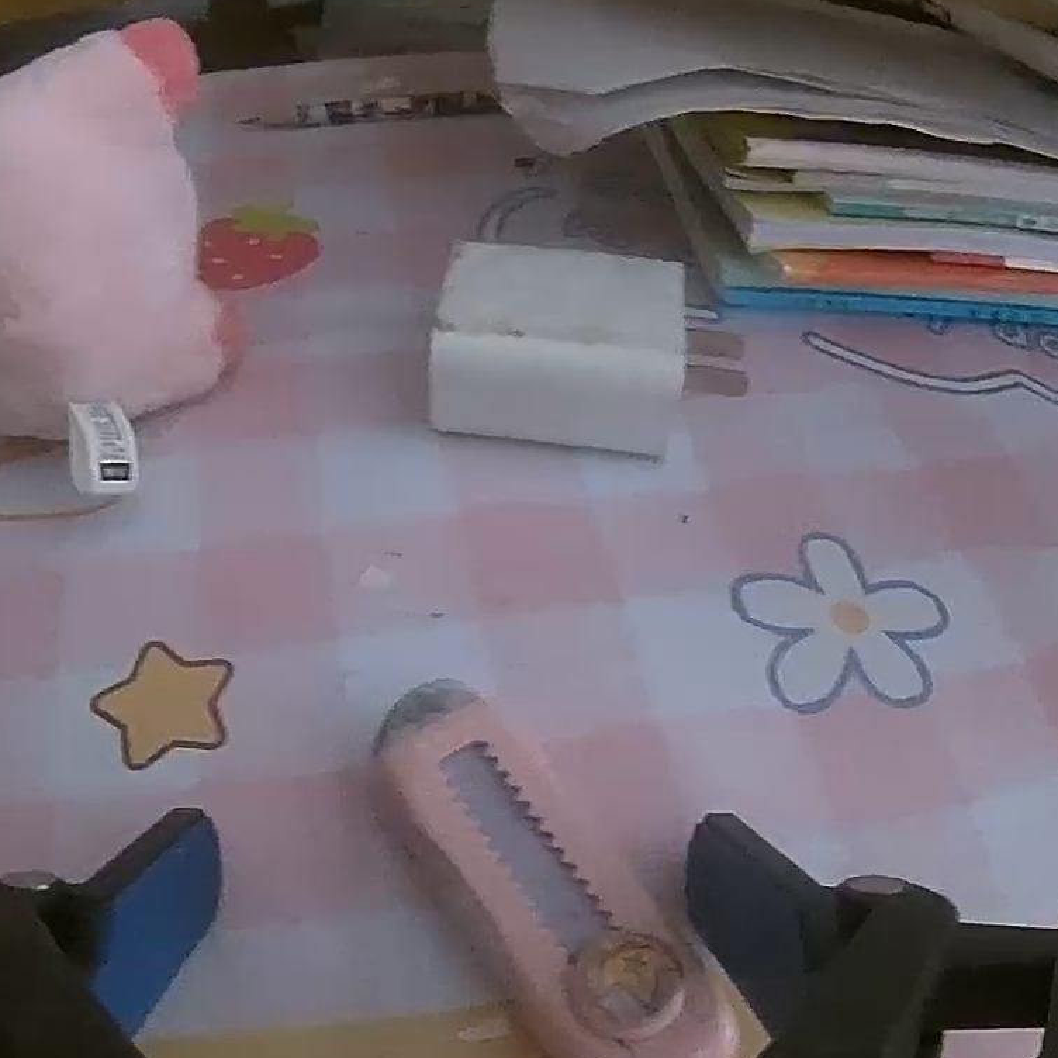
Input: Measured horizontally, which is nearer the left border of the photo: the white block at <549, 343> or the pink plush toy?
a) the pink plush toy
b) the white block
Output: a
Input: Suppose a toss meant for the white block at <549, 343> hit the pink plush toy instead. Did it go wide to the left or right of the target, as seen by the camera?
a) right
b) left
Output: b
